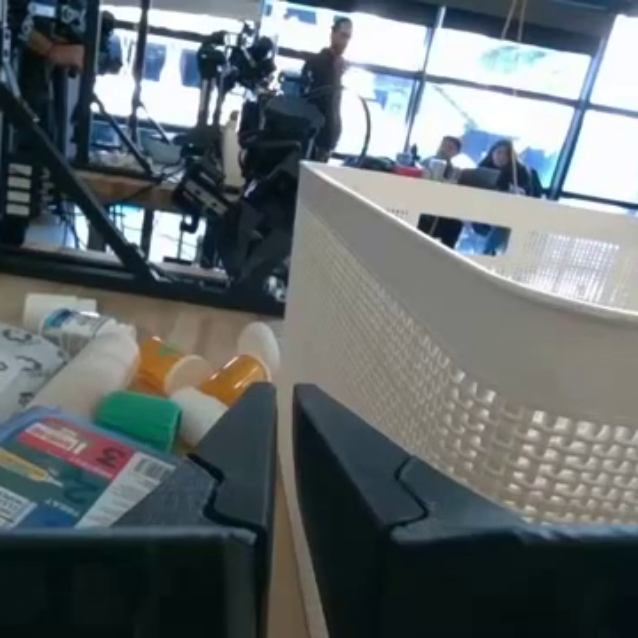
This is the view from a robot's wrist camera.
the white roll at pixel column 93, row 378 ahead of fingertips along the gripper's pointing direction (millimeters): 298
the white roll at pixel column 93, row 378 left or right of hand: left
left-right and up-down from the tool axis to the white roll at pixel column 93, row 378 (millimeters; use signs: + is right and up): (-124, -140)
